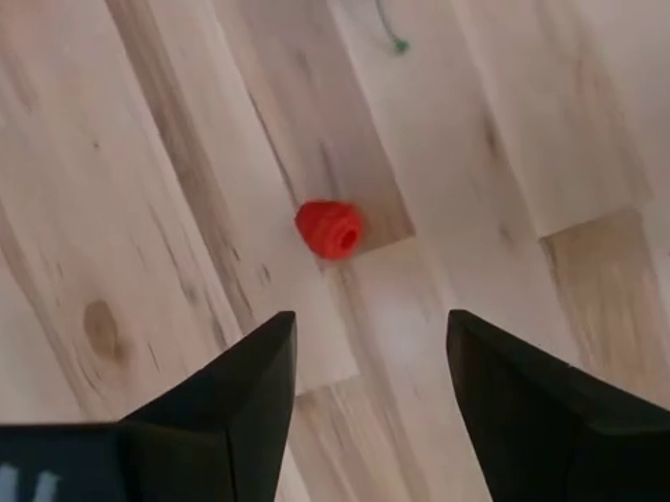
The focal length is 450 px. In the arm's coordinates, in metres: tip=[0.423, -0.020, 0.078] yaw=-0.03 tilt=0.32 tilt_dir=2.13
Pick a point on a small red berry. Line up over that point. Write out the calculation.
Small red berry: pixel (328, 229)
Going straight down, the gripper lands at: (397, 277)
Gap right in the picture: about -0.025 m
Gap up in the picture: about 0.021 m
Picture right, in the arm's axes = (cos(yaw), sin(yaw)) = (cos(-0.03), sin(-0.03)) = (1.000, -0.030)
Picture up, in the arm's axes = (-sin(yaw), cos(yaw)) = (0.030, 1.000)
Move = gap right * picture right + gap up * picture up = -0.025 * (1.000, -0.030) + 0.021 * (0.030, 1.000) = (-0.024, 0.022) m
Target = tip + move = (0.423, -0.020) + (-0.024, 0.022) = (0.399, 0.002) m
Length of the move = sqrt((-0.024)^2 + 0.022^2) = 0.033 m
Lined up before moving (within 0.02 m)? 0.033 >= 0.02, so no
